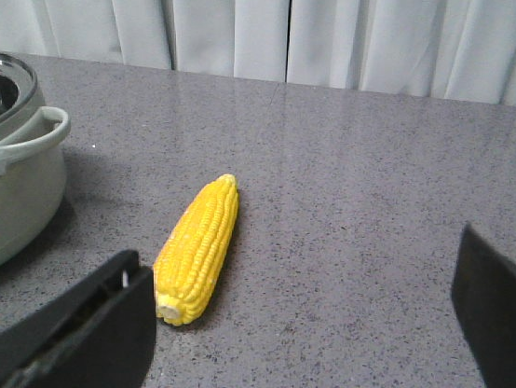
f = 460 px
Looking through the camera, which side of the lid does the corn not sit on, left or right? Left
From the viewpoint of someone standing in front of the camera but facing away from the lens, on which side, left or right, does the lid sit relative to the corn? Left
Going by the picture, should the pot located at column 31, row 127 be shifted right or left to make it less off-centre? Right
